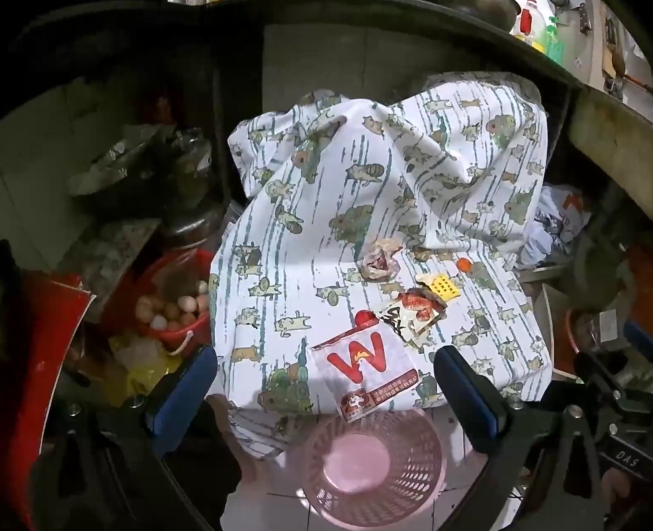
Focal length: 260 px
Question: distance from camera to the surface at 131,264? (in inches) Round it.
Answer: 17

Question: What distance separates the surface at 519,388 from the surface at 131,264? (in inches) Round it.
Answer: 32

Question: So how far away from us is the surface at 477,103 in this picture? (in inches) Round it.
Answer: 13

Question: Which of the surface at 264,462 and the surface at 466,181 is the camera farther from?
Answer: surface at 264,462

Question: In this photo, does the surface at 349,301 lie less than 27 inches from the point the shot was taken from? True or false?
Answer: true

Question: What's the distance from my viewpoint to the surface at 519,388? (in inches) Round it.
Answer: 13

Question: At what distance from the camera does the surface at 228,267 appear? (in inches) Round it.
Answer: 15

